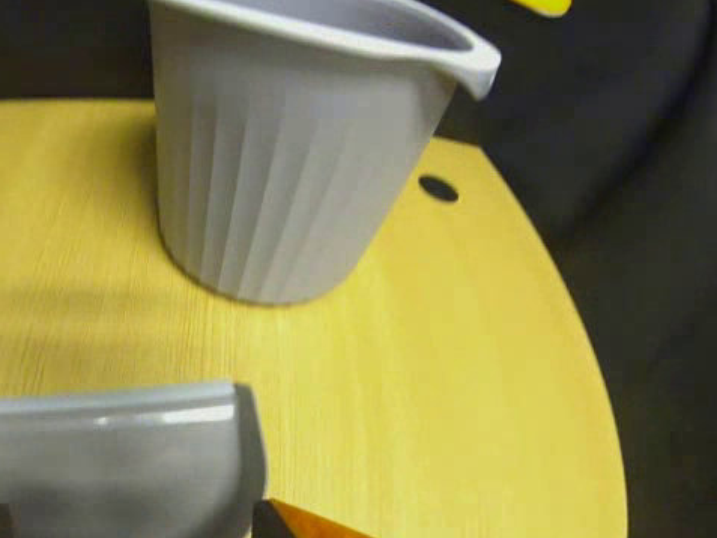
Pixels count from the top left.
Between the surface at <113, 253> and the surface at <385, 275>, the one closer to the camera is the surface at <113, 253>.
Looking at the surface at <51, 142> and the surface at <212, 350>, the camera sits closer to the surface at <212, 350>.
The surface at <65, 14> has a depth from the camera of 36.1cm.
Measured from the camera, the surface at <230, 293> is 34.3cm away.
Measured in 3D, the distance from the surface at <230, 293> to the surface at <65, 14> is 36.5cm.
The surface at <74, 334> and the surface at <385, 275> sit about 27.1cm from each other.
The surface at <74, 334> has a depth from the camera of 29.0cm.
